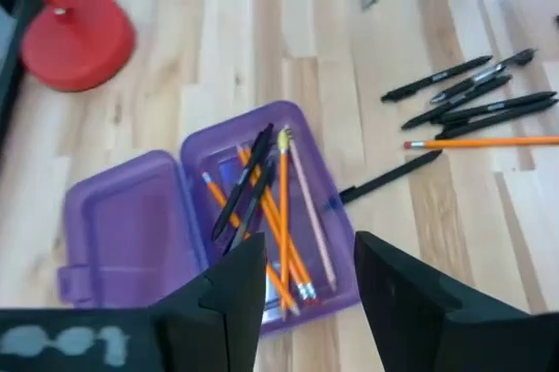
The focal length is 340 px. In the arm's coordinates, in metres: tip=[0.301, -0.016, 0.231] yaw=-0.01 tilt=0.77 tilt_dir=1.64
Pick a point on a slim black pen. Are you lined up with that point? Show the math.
Slim black pen: pixel (261, 145)
Spot straight below the gripper: (312, 308)
Error right in the image ≈ -0.051 m
Error up in the image ≈ 0.169 m
Image right, in the arm's axes = (cos(yaw), sin(yaw)) = (cos(-0.01), sin(-0.01)) = (1.000, -0.010)
Image up, in the arm's axes = (-sin(yaw), cos(yaw)) = (0.010, 1.000)
Move = error right × image right + error up × image up = -0.051 × (1.000, -0.010) + 0.169 × (0.010, 1.000) = (-0.049, 0.170) m
New position = tip + move = (0.301, -0.016) + (-0.049, 0.170) = (0.252, 0.154) m
Distance to move = √((-0.049)² + 0.170²) = 0.177 m
Lined up (within 0.02 m)? 0.177 ≥ 0.02, so no
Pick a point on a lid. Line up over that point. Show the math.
Lid: pixel (137, 257)
Spot straight below the gripper: (312, 308)
Error right in the image ≈ -0.185 m
Error up in the image ≈ 0.051 m
Image right, in the arm's axes = (cos(yaw), sin(yaw)) = (cos(-0.01), sin(-0.01)) = (1.000, -0.010)
Image up, in the arm's axes = (-sin(yaw), cos(yaw)) = (0.010, 1.000)
Move = error right × image right + error up × image up = -0.185 × (1.000, -0.010) + 0.051 × (0.010, 1.000) = (-0.184, 0.053) m
New position = tip + move = (0.301, -0.016) + (-0.184, 0.053) = (0.117, 0.037) m
Distance to move = √((-0.184)² + 0.053²) = 0.191 m
Lined up to begin with (within 0.02 m)? 0.191 ≥ 0.02, so no
